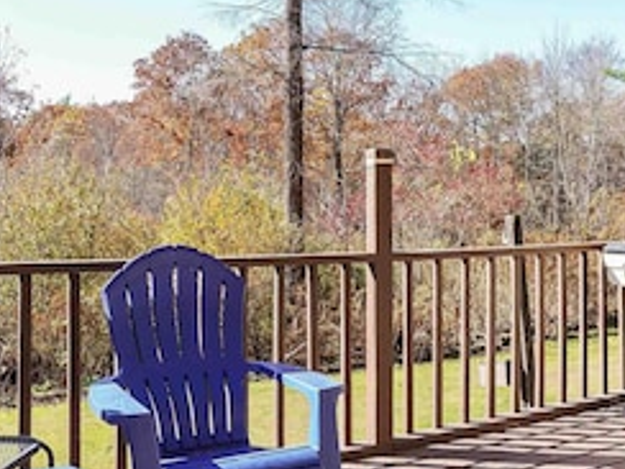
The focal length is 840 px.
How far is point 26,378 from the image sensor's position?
327cm

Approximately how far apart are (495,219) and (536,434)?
9170 mm

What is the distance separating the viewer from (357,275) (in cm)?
895

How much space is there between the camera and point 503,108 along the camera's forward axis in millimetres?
15101

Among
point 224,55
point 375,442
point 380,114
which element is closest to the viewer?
point 375,442

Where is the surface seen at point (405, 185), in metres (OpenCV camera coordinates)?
(1.42, -0.73, 12.37)

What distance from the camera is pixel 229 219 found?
843 cm

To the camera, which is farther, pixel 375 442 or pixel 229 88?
pixel 229 88

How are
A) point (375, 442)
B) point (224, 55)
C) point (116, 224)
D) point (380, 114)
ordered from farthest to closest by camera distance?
point (380, 114) > point (224, 55) > point (116, 224) > point (375, 442)

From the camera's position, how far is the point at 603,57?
1510 centimetres

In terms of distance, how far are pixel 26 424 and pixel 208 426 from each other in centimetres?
66

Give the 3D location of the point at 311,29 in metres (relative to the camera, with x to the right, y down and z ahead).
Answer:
(0.02, -2.32, 9.45)

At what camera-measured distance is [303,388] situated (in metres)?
2.79

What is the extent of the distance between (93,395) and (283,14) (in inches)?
283

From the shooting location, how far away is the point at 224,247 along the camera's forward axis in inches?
329

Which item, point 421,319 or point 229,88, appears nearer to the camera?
point 421,319

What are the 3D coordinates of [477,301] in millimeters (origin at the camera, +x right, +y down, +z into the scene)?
(1873, 738, 9299)

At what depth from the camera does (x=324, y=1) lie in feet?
30.9

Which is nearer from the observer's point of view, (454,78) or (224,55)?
(224,55)

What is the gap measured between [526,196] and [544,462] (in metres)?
11.1

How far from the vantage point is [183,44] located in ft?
54.3

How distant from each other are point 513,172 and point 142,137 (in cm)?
694

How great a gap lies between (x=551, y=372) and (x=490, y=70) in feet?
29.6
